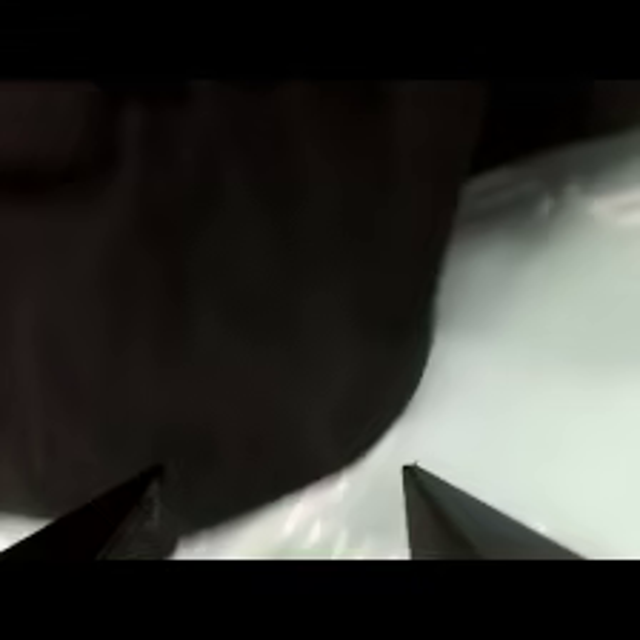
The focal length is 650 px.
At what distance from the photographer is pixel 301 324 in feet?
0.709

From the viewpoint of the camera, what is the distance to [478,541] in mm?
143

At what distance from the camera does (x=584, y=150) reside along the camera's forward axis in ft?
0.501

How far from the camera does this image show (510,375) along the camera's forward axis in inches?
7.29

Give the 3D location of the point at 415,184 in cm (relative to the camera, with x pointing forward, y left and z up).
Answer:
(17.7, -3.7, 4.6)

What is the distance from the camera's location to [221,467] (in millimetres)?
262

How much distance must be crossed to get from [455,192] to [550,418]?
6.8cm

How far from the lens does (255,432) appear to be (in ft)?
0.806

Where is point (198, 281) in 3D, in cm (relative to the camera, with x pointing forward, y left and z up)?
(23.6, 2.9, 2.7)

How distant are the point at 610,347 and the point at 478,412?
0.043 metres

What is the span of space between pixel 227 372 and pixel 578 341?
0.122 m

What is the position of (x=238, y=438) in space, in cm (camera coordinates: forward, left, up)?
(25.1, 1.5, -3.2)

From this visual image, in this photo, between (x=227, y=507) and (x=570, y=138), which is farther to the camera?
(x=227, y=507)

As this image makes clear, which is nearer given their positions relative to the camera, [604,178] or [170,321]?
[604,178]

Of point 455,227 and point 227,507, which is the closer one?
point 455,227

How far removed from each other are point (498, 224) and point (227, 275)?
94mm

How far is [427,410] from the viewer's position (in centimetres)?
20.5

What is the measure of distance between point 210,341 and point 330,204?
0.247 feet

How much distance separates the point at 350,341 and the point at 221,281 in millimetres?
53

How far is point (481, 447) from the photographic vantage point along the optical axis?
0.653 feet

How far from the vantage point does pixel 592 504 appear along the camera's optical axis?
0.184 metres
